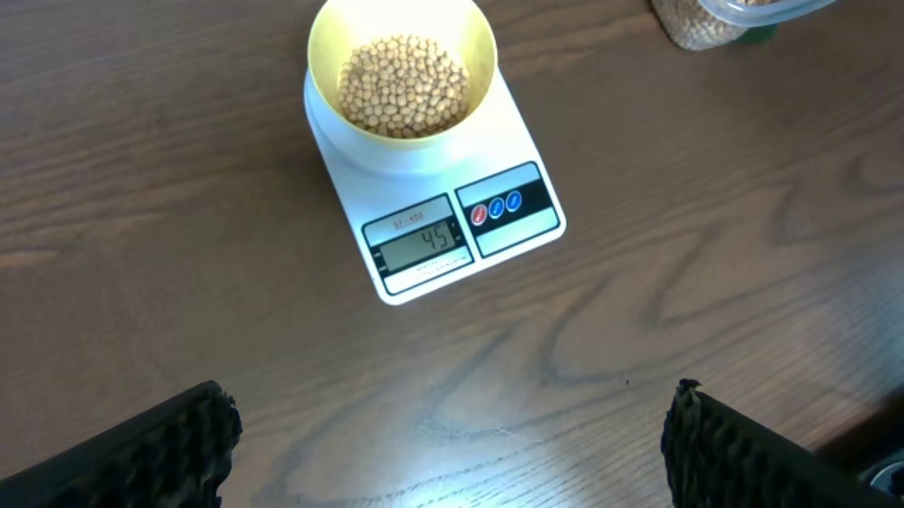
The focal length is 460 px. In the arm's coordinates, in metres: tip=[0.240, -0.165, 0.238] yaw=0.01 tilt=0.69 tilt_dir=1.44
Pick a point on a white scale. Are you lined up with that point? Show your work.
White scale: at (449, 203)
Going straight down, the gripper lands at: (414, 374)
Gap right in the image ≈ 0.021 m
Gap up in the image ≈ 0.122 m
Image right, in the arm's axes = (cos(yaw), sin(yaw)) = (cos(0.01), sin(0.01)) = (1.000, 0.010)
Image up, in the arm's axes = (-sin(yaw), cos(yaw)) = (-0.010, 1.000)
Move = gap right * image right + gap up * image up = 0.021 * (1.000, 0.010) + 0.122 * (-0.010, 1.000) = (0.020, 0.122) m
Target = tip + move = (0.240, -0.165) + (0.020, 0.122) = (0.260, -0.043) m
Distance to move = sqrt(0.020^2 + 0.122^2) = 0.124 m
Lined up (within 0.02 m)? 0.124 >= 0.02, so no
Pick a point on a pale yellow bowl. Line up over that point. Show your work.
Pale yellow bowl: at (472, 43)
Going straight down, the gripper lands at: (414, 374)
Gap right in the image ≈ 0.030 m
Gap up in the image ≈ 0.223 m
Image right, in the arm's axes = (cos(yaw), sin(yaw)) = (cos(0.01), sin(0.01)) = (1.000, 0.010)
Image up, in the arm's axes = (-sin(yaw), cos(yaw)) = (-0.010, 1.000)
Move = gap right * image right + gap up * image up = 0.030 * (1.000, 0.010) + 0.223 * (-0.010, 1.000) = (0.028, 0.223) m
Target = tip + move = (0.240, -0.165) + (0.028, 0.223) = (0.268, 0.058) m
Distance to move = sqrt(0.028^2 + 0.223^2) = 0.225 m
Lined up before the move (within 0.02 m)? 0.225 >= 0.02, so no
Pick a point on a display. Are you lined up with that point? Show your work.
Display: at (431, 240)
Going straight down, the gripper lands at: (414, 374)
Gap right in the image ≈ 0.009 m
Gap up in the image ≈ 0.094 m
Image right, in the arm's axes = (cos(yaw), sin(yaw)) = (cos(0.01), sin(0.01)) = (1.000, 0.010)
Image up, in the arm's axes = (-sin(yaw), cos(yaw)) = (-0.010, 1.000)
Move = gap right * image right + gap up * image up = 0.009 * (1.000, 0.010) + 0.094 * (-0.010, 1.000) = (0.008, 0.094) m
Target = tip + move = (0.240, -0.165) + (0.008, 0.094) = (0.248, -0.071) m
Distance to move = sqrt(0.008^2 + 0.094^2) = 0.094 m
Lined up (within 0.02 m)? 0.094 >= 0.02, so no
